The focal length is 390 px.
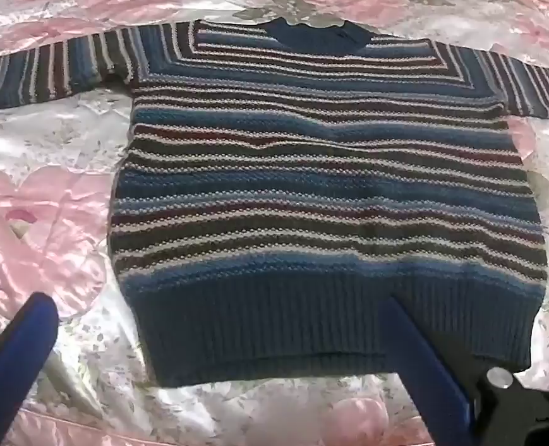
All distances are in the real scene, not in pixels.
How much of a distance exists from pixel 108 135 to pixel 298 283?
271mm

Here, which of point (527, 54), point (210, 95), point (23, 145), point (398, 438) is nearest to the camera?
point (398, 438)

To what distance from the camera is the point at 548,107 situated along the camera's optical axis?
0.515 metres

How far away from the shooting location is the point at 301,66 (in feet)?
1.759

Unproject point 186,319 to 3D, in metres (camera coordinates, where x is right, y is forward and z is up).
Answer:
(-0.072, 0.316, -0.083)

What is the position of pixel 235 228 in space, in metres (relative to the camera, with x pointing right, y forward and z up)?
(-0.037, 0.364, -0.005)

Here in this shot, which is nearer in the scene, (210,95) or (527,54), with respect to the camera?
(210,95)

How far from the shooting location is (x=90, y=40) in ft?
1.657

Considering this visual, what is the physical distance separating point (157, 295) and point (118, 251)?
0.057 meters

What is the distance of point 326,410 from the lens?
0.307 metres

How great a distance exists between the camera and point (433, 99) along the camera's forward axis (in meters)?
0.509

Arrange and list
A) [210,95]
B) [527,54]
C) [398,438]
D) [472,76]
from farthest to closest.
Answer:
[527,54]
[472,76]
[210,95]
[398,438]

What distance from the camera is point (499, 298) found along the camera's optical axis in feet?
1.160

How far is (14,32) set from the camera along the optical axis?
0.506m

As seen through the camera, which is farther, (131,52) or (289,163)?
(131,52)

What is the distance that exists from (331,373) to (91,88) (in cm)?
44.5

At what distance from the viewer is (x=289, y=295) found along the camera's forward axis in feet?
1.123

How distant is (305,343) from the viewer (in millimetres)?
324

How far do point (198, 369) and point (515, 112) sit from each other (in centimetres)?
56.1

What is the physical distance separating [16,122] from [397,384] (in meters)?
0.517

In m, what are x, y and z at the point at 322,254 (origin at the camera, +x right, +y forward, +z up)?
(0.046, 0.365, -0.030)

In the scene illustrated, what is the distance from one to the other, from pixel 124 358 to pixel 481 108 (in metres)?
0.553
